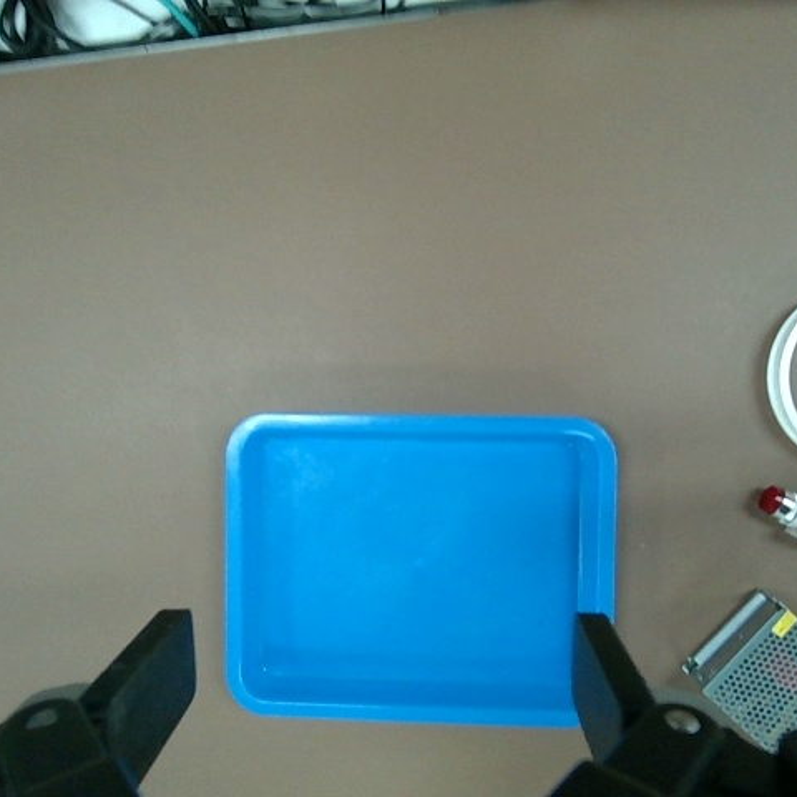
Looking down the gripper's axis, the fingertips are behind the blue tray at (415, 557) by 40.5cm.
